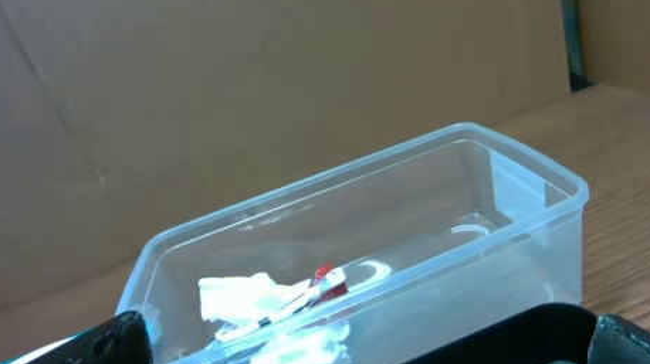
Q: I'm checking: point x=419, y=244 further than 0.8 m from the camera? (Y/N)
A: N
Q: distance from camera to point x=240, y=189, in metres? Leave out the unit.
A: 0.629
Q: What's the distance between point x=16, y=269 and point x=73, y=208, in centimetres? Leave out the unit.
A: 10.8
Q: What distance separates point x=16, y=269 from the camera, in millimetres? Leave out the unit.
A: 612
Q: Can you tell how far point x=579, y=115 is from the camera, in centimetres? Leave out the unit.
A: 59.4
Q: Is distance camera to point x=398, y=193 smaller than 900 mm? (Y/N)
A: Y
